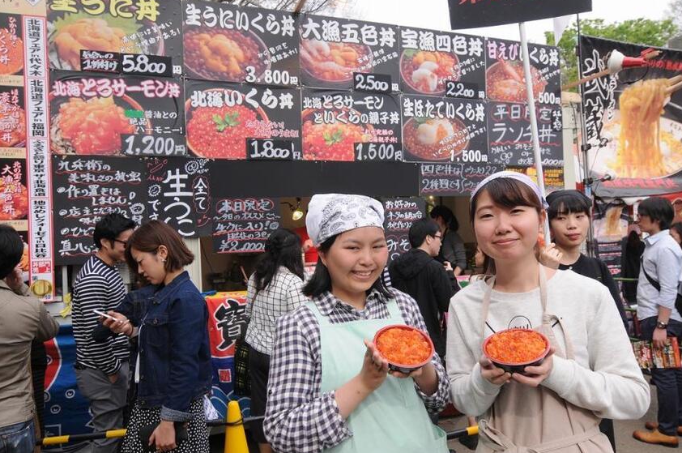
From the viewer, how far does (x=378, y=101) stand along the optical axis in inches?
305

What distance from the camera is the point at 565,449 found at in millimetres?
1753

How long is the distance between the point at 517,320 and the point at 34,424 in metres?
3.08

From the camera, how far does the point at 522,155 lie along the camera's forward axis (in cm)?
866

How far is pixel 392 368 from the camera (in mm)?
1692

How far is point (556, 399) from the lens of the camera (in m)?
1.79

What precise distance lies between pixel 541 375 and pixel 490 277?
21.7 inches

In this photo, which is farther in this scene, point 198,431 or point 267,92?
point 267,92

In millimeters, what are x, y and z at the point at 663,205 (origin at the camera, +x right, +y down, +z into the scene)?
(3075, -201, 5096)

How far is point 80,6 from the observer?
20.3 ft

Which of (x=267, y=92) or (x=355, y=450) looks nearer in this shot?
(x=355, y=450)

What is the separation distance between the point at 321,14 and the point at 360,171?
2215 millimetres

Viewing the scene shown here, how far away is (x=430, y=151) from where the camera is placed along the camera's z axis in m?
8.02

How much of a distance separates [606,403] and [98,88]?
243 inches

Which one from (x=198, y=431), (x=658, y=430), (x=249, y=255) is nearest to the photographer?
(x=198, y=431)

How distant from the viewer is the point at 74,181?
19.8 ft

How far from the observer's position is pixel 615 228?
33.6ft

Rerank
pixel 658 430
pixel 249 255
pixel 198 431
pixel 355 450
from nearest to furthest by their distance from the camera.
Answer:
pixel 355 450, pixel 198 431, pixel 658 430, pixel 249 255

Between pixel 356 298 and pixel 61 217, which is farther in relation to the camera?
pixel 61 217

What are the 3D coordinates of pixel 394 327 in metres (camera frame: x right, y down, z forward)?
(0.18, 0.35, 1.84)

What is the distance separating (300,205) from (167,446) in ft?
26.4

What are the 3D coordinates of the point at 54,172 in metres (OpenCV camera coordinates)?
(-3.12, -0.59, 5.96)

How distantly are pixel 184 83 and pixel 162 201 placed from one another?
4.82 ft
